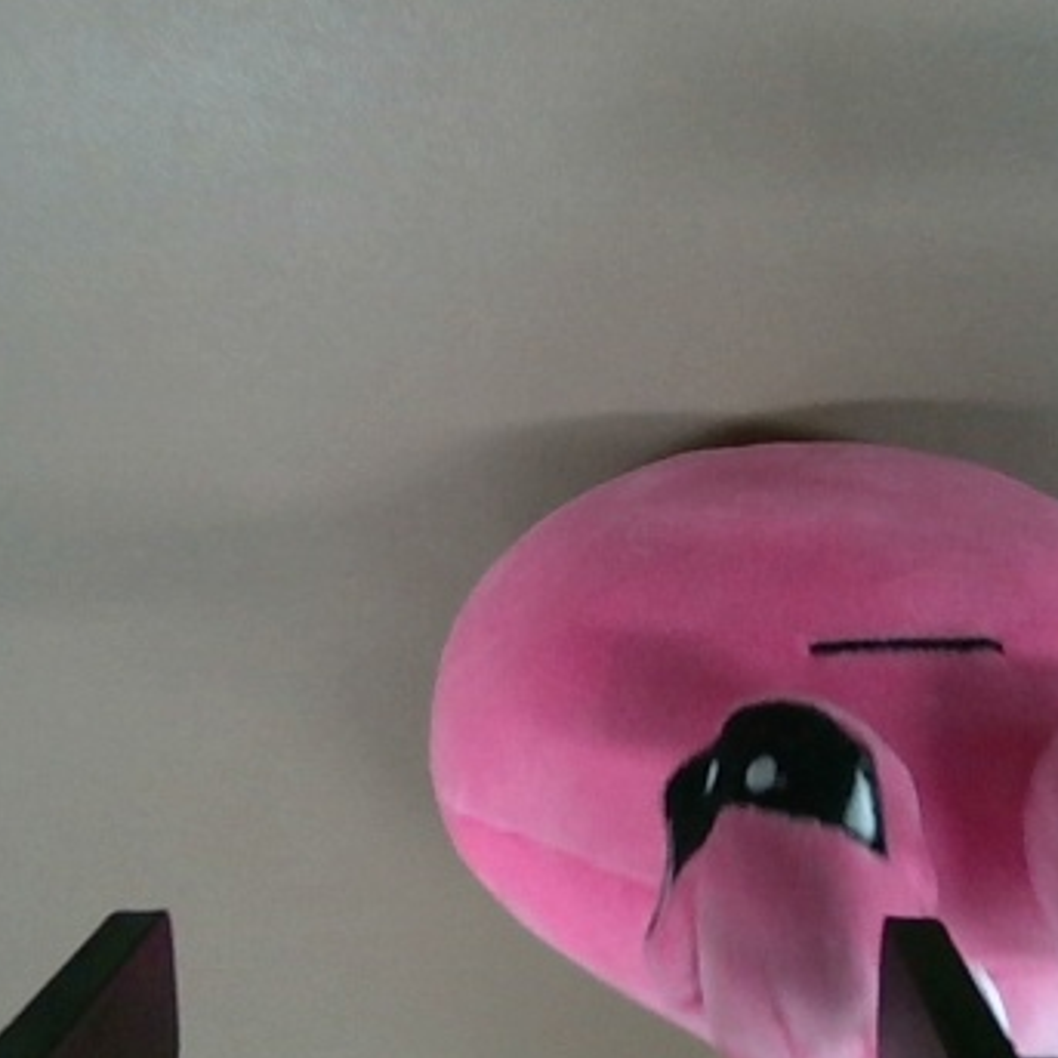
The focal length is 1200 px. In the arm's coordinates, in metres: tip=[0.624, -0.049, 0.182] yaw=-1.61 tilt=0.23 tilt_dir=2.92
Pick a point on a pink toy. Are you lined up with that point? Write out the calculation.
Pink toy: pixel (1041, 766)
Going straight down, the gripper lands at: (564, 734)
Error right in the picture ≈ 0.082 m
Error up in the picture ≈ 0.012 m, after correcting for the viewing angle (in raw pixels, the point is below the landing spot)
Picture right, in the arm's axes = (cos(yaw), sin(yaw)) = (cos(-1.61), sin(-1.61)) = (-0.039, -0.999)
Picture up, in the arm's axes = (-sin(yaw), cos(yaw)) = (0.999, -0.039)
Move = error right × picture right + error up × picture up = 0.082 × (-0.039, -0.999) + 0.012 × (0.999, -0.039) = (0.009, -0.082) m
Goal = tip + move = (0.624, -0.049) + (0.009, -0.082) = (0.633, -0.131) m
Distance to move = √(0.009² + (-0.082)²) = 0.082 m
Lined up (within 0.02 m)? 0.082 ≥ 0.02, so no
